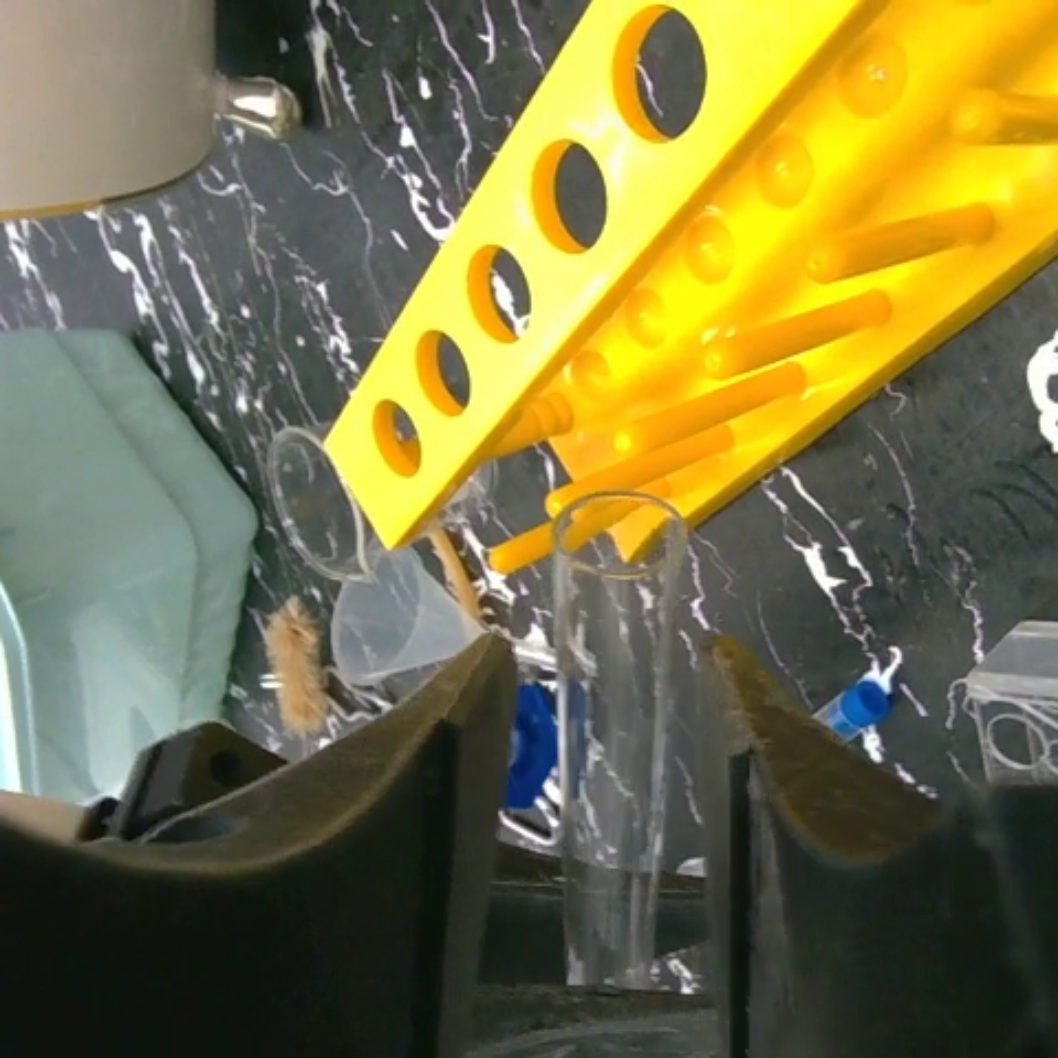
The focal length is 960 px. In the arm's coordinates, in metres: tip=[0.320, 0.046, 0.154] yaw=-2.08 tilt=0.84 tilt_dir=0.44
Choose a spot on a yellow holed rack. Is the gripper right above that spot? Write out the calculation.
Yellow holed rack: pixel (924, 133)
Where the gripper would land: (599, 651)
Offset right in the image ≈ -0.018 m (measured in the arm's xy plane; from this camera angle, the point appears right of the landing spot)
Offset up in the image ≈ 0.073 m
Image right, in the arm's axes = (cos(yaw), sin(yaw)) = (cos(-2.08), sin(-2.08)) = (-0.487, -0.873)
Image up, in the arm's axes = (-sin(yaw), cos(yaw)) = (0.873, -0.487)
Move = offset right × image right + offset up × image up = -0.018 × (-0.487, -0.873) + 0.073 × (0.873, -0.487) = (0.072, -0.020) m
New position = tip + move = (0.320, 0.046) + (0.072, -0.020) = (0.392, 0.026) m
Distance to move = √(0.072² + (-0.020)²) = 0.075 m
Lined up (within 0.02 m)? 0.075 ≥ 0.02, so no
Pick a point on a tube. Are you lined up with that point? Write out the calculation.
Tube: pixel (618, 589)
Where the gripper would land: (599, 651)
Offset right in the image ≈ 0.006 m
Offset up in the image ≈ 0.015 m
Image right, in the arm's axes = (cos(yaw), sin(yaw)) = (cos(-2.08), sin(-2.08)) = (-0.487, -0.873)
Image up, in the arm's axes = (-sin(yaw), cos(yaw)) = (0.873, -0.487)
Move = offset right × image right + offset up × image up = 0.006 × (-0.487, -0.873) + 0.015 × (0.873, -0.487) = (0.010, -0.013) m
New position = tip + move = (0.320, 0.046) + (0.010, -0.013) = (0.330, 0.033) m
Distance to move = √(0.010² + (-0.013)²) = 0.016 m
Lined up (within 0.02 m)? 0.016 < 0.02, so yes
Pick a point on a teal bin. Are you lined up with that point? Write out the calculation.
Teal bin: pixel (54, 512)
Where the gripper would land: (599, 651)
Offset right in the image ≈ -0.407 m
Offset up in the image ≈ -0.098 m (measured in the arm's xy plane; from this camera angle, the point appears above the landing spot)
Image right, in the arm's axes = (cos(yaw), sin(yaw)) = (cos(-2.08), sin(-2.08)) = (-0.487, -0.873)
Image up, in the arm's axes = (-sin(yaw), cos(yaw)) = (0.873, -0.487)
Move = offset right × image right + offset up × image up = -0.407 × (-0.487, -0.873) + (-0.098) × (0.873, -0.487) = (0.113, 0.403) m
New position = tip + move = (0.320, 0.046) + (0.113, 0.403) = (0.433, 0.449) m
Distance to move = √(0.113² + 0.403²) = 0.419 m
Lined up (within 0.02 m)? 0.419 ≥ 0.02, so no
